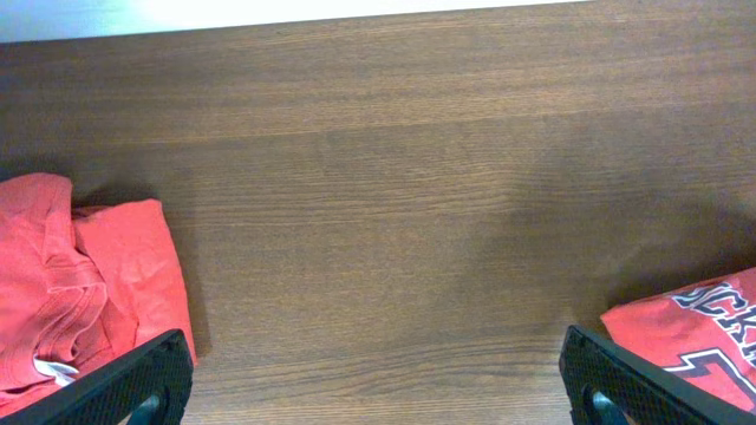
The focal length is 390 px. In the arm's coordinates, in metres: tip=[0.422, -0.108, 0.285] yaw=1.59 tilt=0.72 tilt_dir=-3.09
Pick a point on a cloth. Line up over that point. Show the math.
Cloth: at (92, 293)
Where the gripper would land: (384, 323)
Offset right in the image ≈ -0.277 m
Offset up in the image ≈ 0.025 m
Image right, in the arm's axes = (cos(yaw), sin(yaw)) = (cos(1.59), sin(1.59)) = (-0.019, 1.000)
Image up, in the arm's axes = (-sin(yaw), cos(yaw)) = (-1.000, -0.019)
Move = offset right × image right + offset up × image up = -0.277 × (-0.019, 1.000) + 0.025 × (-1.000, -0.019) = (-0.020, -0.277) m
Target = tip + move = (0.422, -0.108) + (-0.020, -0.277) = (0.402, -0.385) m
Distance to move = √((-0.020)² + (-0.277)²) = 0.278 m
Lined up already (within 0.02 m)? 0.278 ≥ 0.02, so no
